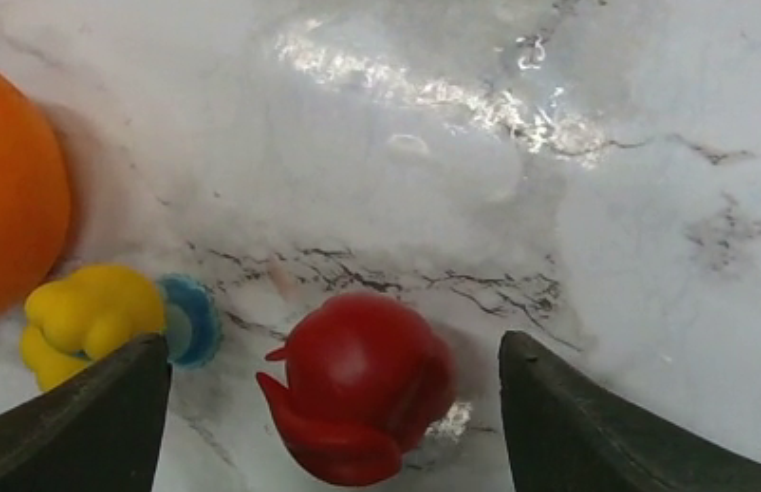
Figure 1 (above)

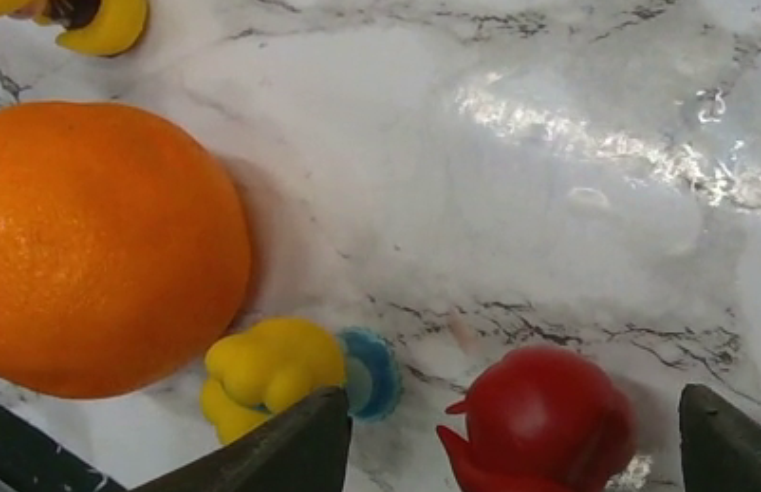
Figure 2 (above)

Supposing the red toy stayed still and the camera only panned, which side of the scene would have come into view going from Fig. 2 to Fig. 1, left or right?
right
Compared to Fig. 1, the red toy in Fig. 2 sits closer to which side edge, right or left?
right
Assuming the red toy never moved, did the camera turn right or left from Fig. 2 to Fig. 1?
right
